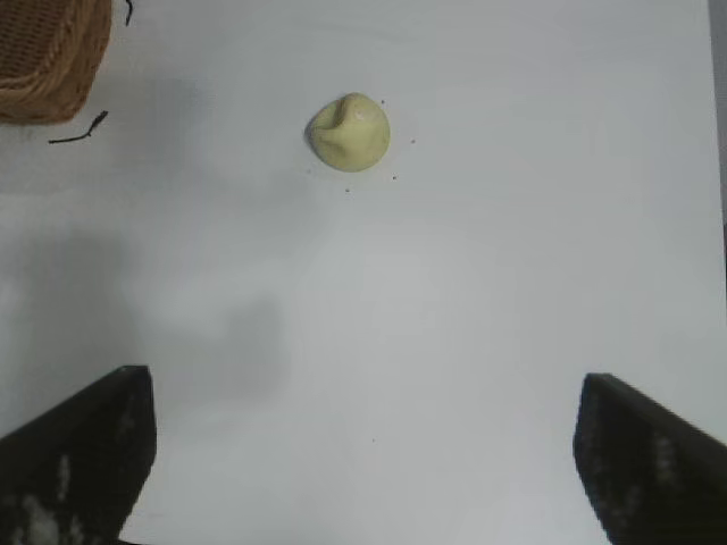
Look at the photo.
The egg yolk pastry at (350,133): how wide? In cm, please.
6.1

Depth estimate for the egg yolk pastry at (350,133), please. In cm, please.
41.6

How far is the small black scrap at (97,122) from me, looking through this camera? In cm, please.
45.2

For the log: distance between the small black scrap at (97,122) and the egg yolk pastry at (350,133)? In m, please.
0.200

